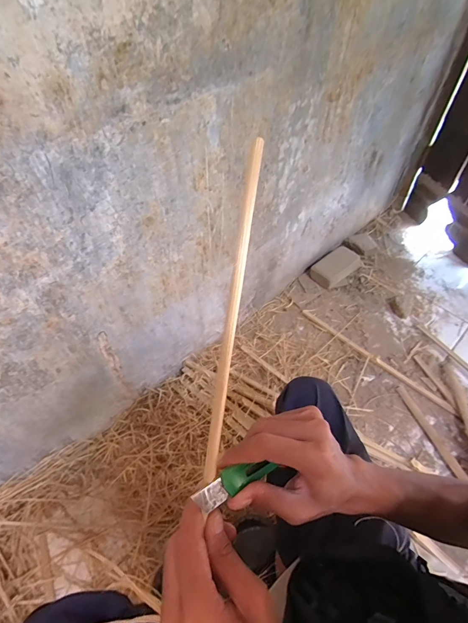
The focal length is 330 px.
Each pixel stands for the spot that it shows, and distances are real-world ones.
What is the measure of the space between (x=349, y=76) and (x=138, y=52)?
61.3cm

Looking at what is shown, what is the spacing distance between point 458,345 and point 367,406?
43.9cm

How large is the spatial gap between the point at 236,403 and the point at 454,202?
118.5 centimetres

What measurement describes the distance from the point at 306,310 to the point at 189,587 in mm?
1097

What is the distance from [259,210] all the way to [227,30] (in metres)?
0.40

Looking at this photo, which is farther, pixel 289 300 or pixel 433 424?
pixel 289 300

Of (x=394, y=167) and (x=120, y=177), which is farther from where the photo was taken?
(x=394, y=167)

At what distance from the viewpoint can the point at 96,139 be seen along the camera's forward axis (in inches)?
19.94

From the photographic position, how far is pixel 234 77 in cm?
61.4

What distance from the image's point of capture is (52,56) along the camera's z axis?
0.41 meters

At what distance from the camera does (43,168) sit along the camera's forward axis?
0.48m

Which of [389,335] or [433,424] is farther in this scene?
[389,335]

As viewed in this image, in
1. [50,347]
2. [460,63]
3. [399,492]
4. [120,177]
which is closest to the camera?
[399,492]

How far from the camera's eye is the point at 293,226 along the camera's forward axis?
1.08 m

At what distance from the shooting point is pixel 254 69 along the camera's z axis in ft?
2.08

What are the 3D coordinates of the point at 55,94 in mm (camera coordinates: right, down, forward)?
(-235, -285, 438)

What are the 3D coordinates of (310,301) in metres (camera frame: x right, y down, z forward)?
(0.295, -0.038, 1.282)

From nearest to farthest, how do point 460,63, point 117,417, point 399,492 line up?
point 399,492
point 117,417
point 460,63

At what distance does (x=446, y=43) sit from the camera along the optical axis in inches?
45.02

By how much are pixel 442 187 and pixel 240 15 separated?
1.25 meters

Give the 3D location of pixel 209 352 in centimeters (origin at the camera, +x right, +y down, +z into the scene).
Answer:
(-8.1, 13.5, 110.3)

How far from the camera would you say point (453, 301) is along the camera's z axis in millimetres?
1285

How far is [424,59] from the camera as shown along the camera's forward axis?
1099 millimetres
